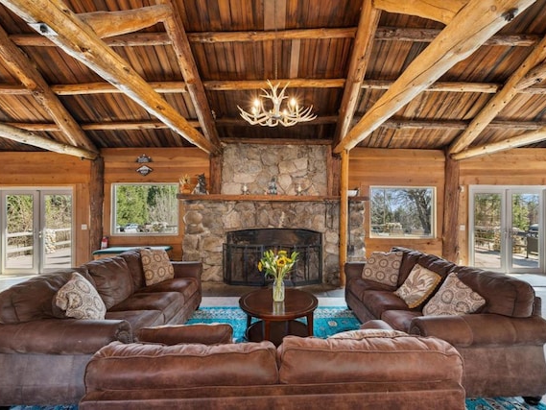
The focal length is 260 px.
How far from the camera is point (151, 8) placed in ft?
9.75

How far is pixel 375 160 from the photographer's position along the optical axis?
570 cm

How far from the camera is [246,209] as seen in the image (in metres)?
5.15

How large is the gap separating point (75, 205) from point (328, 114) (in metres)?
5.76

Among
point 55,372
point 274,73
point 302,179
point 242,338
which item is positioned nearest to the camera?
point 55,372

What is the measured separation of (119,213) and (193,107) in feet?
9.92

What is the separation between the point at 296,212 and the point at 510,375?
3.71m

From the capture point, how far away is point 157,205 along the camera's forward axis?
19.2 ft

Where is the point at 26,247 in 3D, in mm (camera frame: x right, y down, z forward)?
(-5466, 935, 5873)

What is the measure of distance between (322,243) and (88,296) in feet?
12.6

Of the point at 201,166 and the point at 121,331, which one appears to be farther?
the point at 201,166

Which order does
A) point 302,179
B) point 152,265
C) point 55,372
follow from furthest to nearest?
point 302,179, point 152,265, point 55,372

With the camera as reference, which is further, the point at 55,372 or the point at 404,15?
the point at 404,15

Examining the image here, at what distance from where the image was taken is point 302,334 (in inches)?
106

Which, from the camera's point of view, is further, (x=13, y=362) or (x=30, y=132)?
(x=30, y=132)

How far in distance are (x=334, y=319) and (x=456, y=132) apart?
463 centimetres

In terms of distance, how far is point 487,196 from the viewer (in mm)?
5714

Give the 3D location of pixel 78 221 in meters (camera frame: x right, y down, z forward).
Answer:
(-4.26, 0.36, 5.77)

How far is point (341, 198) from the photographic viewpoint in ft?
16.3

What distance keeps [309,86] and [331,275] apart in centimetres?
348

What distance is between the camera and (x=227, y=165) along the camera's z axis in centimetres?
543

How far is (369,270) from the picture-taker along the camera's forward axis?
3.37 meters

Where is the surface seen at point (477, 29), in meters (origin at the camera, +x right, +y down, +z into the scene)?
(1.32, -1.13, 1.60)
